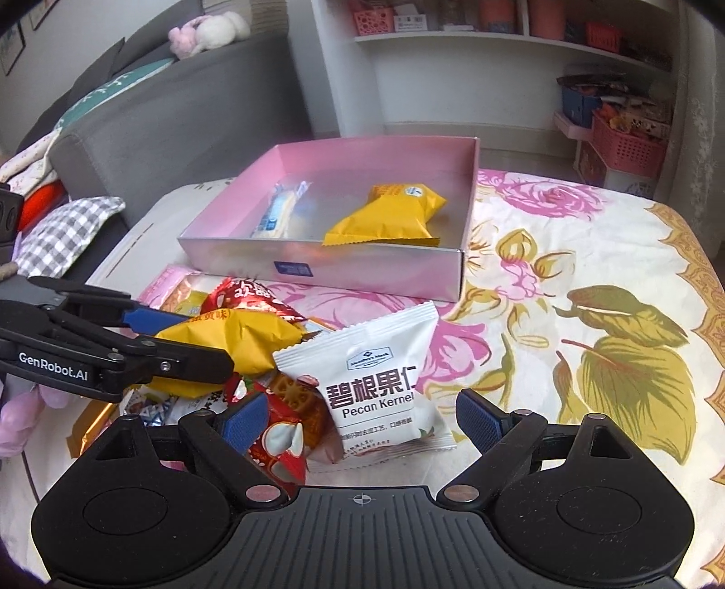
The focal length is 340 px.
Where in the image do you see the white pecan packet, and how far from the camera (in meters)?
(376,381), 0.140 meters

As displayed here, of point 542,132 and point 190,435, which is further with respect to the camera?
point 542,132

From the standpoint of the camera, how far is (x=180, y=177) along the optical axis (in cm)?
60.2

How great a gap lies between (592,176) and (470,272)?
0.88 meters

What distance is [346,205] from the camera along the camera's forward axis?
0.33 meters

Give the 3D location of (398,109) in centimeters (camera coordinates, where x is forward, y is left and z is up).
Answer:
(104.3, -12.4, 72.2)

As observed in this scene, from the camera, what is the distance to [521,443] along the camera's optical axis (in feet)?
0.24

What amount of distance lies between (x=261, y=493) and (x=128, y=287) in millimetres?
371

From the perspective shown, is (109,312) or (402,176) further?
(402,176)

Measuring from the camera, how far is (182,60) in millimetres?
526

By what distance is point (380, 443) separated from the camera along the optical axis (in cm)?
14.2

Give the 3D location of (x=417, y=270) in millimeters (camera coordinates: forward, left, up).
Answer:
(216, -35, 28)

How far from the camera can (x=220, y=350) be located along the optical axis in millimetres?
158

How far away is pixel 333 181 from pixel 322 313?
0.20 meters

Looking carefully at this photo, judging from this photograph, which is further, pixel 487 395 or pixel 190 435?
pixel 487 395

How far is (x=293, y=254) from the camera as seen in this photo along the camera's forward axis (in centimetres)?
24.0

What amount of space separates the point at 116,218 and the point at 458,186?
550mm

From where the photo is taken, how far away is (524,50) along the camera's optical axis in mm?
729
